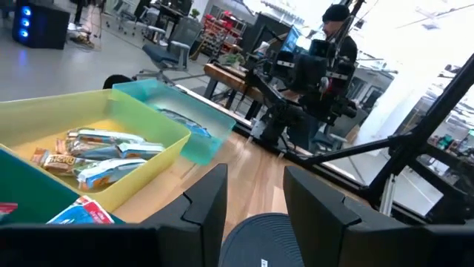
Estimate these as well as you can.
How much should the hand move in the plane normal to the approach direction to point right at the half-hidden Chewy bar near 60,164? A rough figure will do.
Left 24 centimetres; down 9 centimetres.
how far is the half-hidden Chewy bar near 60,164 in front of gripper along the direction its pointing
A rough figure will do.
About 18 centimetres.
